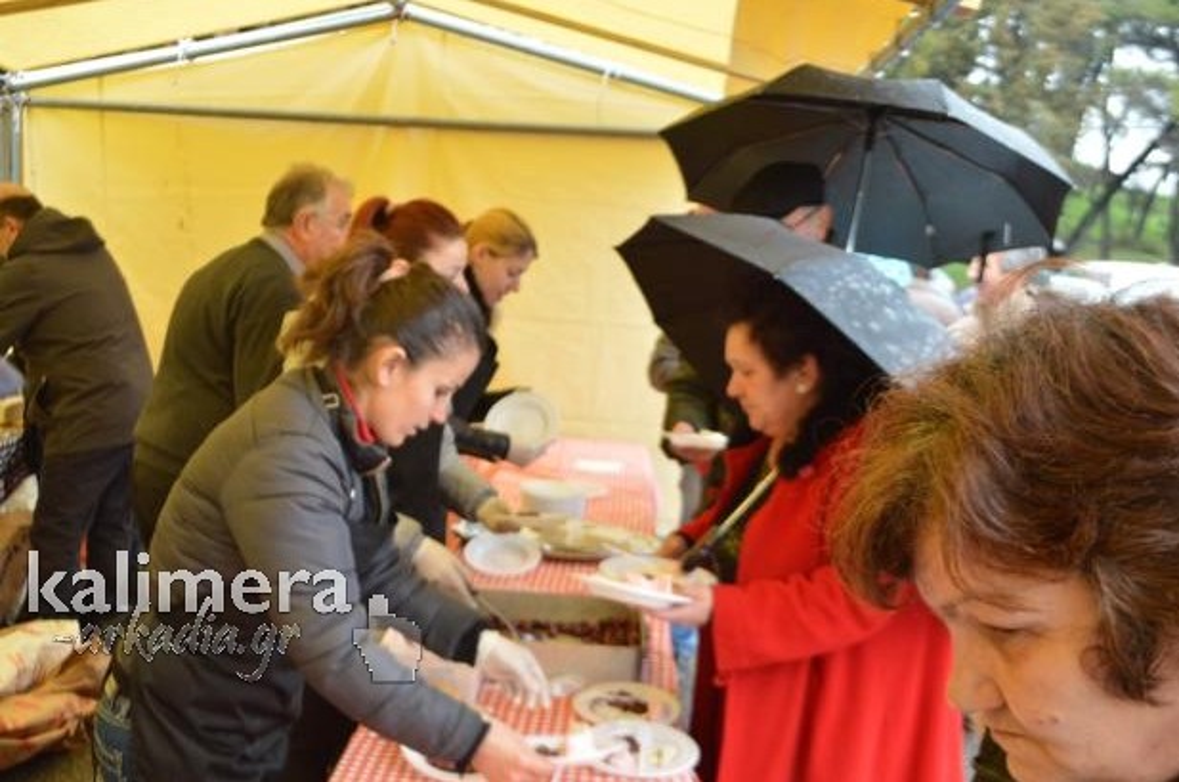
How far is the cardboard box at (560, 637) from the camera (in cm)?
173.5
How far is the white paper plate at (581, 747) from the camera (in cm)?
140.7
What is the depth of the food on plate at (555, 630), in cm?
174.7
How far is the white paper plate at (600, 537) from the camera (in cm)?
231.1
